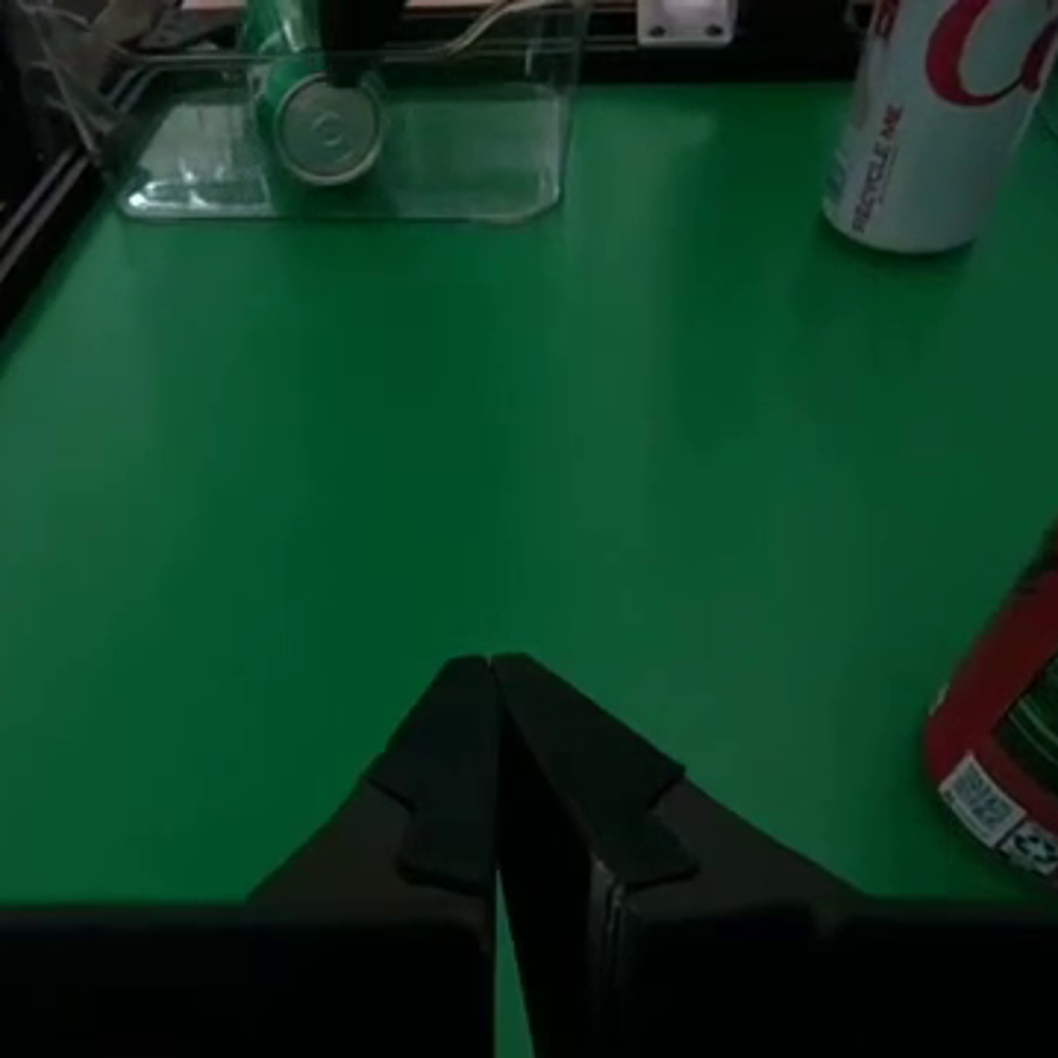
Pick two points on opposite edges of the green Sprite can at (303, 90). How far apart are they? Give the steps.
Physical size ≈ 5.6 cm
Edges: (254, 99), (373, 79)
Size in the image = √((373 − 254)² + (99 − 79)²) = 121 px
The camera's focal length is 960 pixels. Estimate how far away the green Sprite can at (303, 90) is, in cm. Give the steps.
Distance = focal length × physical size / size in the image = 960 × 5.6 / 121 = 44.4 cm
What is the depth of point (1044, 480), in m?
0.323
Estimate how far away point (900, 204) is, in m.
0.388
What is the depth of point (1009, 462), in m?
0.330
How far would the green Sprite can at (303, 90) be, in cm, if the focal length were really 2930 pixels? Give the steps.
Distance = focal length × physical size / size in the image = 2930 × 5.6 / 121 = 135.6 cm
